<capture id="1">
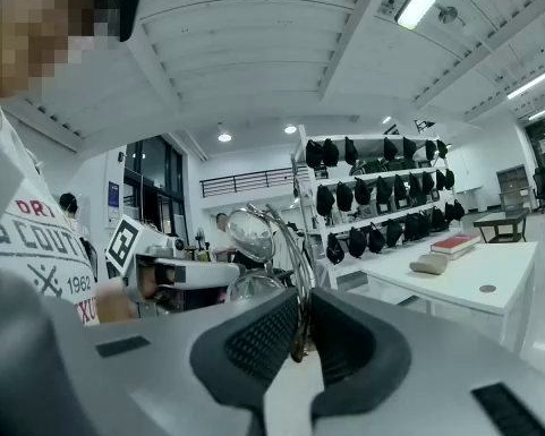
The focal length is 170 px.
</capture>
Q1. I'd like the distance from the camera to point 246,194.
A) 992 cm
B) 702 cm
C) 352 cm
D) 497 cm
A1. B) 702 cm

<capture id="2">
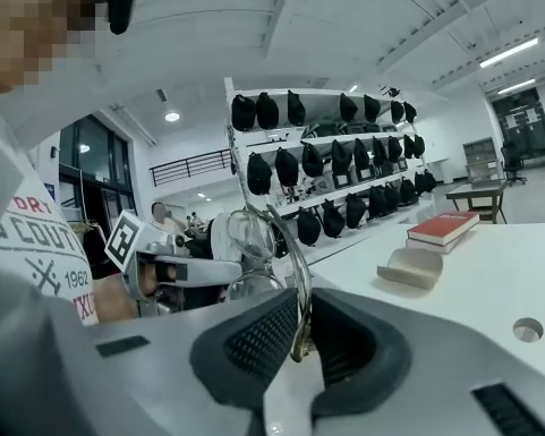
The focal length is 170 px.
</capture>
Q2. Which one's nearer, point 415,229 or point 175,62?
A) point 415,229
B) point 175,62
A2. A) point 415,229

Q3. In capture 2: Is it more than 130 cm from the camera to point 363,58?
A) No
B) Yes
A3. B) Yes

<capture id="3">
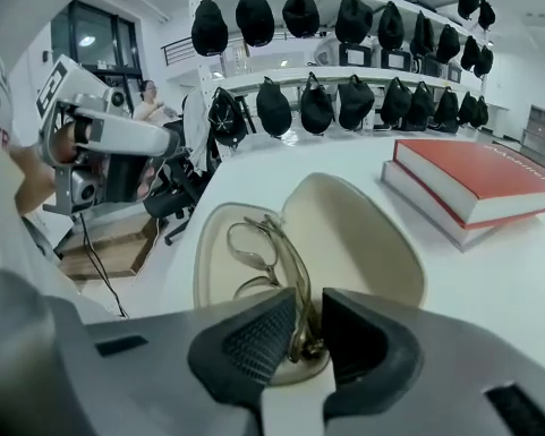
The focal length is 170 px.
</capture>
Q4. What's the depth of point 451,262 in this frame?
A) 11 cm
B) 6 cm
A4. A) 11 cm

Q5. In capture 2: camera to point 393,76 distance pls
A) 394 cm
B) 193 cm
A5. B) 193 cm

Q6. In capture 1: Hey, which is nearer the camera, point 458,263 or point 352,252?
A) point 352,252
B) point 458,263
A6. B) point 458,263

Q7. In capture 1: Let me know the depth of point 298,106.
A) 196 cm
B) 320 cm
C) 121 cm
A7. A) 196 cm

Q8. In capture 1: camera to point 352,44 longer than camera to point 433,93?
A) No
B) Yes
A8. A) No

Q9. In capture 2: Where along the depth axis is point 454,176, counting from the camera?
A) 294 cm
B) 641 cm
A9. A) 294 cm

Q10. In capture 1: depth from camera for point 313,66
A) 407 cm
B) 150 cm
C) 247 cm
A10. B) 150 cm

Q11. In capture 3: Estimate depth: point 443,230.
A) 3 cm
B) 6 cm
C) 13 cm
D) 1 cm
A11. C) 13 cm

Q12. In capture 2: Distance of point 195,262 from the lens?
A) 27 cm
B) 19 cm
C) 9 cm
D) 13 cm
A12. B) 19 cm

